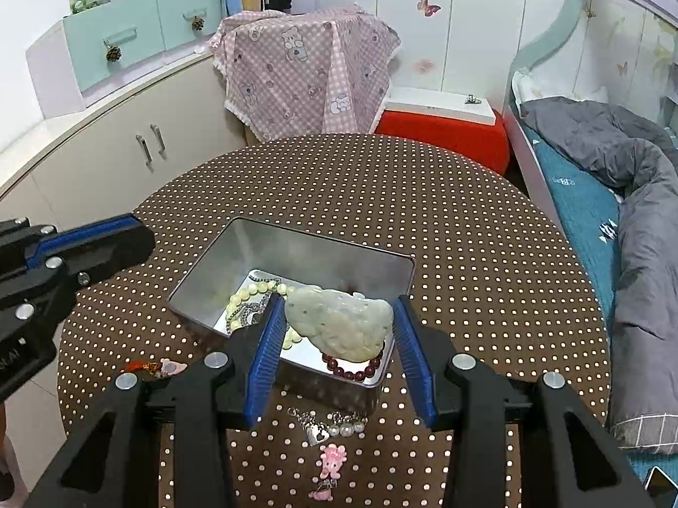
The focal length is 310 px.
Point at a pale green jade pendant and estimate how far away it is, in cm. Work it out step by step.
Location: (339, 323)
Endpoints: (333, 358), (343, 291)
Size in the image = √((343 − 333)² + (358 − 291)²) = 68 px
Actual size ≈ 2.7 cm
Depth = focal length × actual size ÷ size in the image = 310 × 2.7 ÷ 68 = 12.3 cm
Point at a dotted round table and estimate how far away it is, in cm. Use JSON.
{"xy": [465, 249], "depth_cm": 29.1}
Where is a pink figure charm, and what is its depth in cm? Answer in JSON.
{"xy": [331, 464], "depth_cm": 15.3}
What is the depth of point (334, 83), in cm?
97.0
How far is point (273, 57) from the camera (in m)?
0.996
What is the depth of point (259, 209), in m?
0.348
